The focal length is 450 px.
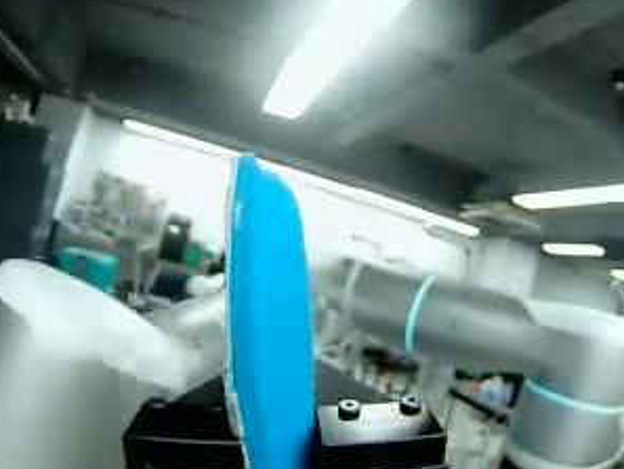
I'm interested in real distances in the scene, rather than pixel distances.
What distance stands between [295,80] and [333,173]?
3.315 m

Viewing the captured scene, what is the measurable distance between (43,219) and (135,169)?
16.188 feet

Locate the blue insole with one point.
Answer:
[274, 318]

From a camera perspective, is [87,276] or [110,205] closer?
[87,276]

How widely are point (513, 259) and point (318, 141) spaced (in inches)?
145.15

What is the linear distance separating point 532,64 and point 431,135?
247.8cm

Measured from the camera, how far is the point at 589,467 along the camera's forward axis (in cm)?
35.6

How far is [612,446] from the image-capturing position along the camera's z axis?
360mm

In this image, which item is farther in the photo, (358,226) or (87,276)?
(358,226)

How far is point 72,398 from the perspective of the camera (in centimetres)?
12.5

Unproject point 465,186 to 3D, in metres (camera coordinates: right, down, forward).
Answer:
(2.352, -0.716, 6.497)

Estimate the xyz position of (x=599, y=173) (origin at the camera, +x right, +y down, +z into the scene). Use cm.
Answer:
(363.5, -70.6, 471.2)

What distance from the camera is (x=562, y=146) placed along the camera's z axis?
14.875 ft

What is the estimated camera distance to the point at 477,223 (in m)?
6.654

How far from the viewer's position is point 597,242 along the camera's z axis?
616.1 cm

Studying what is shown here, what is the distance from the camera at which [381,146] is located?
249.28 inches

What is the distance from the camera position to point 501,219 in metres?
6.345

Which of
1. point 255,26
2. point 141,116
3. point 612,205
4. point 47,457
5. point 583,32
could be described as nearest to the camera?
point 47,457
